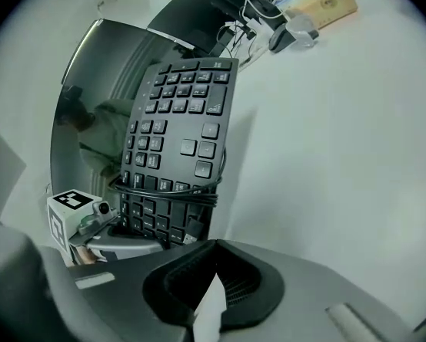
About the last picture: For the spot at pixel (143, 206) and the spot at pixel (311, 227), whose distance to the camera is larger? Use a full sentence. When the spot at pixel (143, 206) and the spot at pixel (311, 227) are compared by camera distance, the farther is the spot at pixel (143, 206).
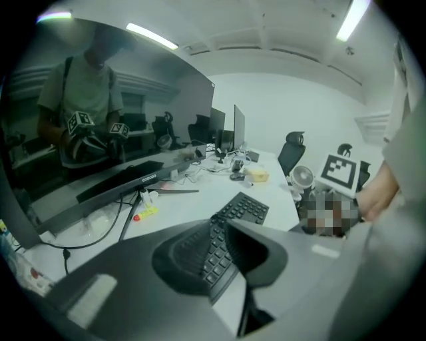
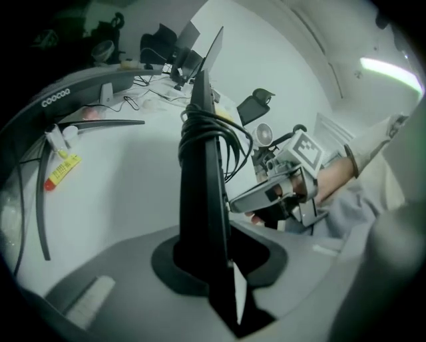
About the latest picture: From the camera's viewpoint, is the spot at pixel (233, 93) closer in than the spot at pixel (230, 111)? no
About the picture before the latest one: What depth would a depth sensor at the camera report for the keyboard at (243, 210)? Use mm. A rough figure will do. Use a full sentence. The distance between the lens and the keyboard at (243, 210) is 298 millimetres.
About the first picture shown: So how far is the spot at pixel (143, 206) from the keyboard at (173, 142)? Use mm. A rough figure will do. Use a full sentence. The 3D distance between the spot at pixel (143, 206) and the keyboard at (173, 142) comes to 81 millimetres.
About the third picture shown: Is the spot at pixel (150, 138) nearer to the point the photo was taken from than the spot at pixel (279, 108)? yes
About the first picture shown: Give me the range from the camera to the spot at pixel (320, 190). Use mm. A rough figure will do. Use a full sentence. Seen from the camera, the spot at pixel (320, 190) lies at a depth of 78 millimetres.
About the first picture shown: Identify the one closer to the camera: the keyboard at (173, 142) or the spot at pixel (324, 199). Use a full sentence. Comparing how far the keyboard at (173, 142) and the spot at pixel (324, 199) are from the camera, the nearer is the spot at pixel (324, 199).
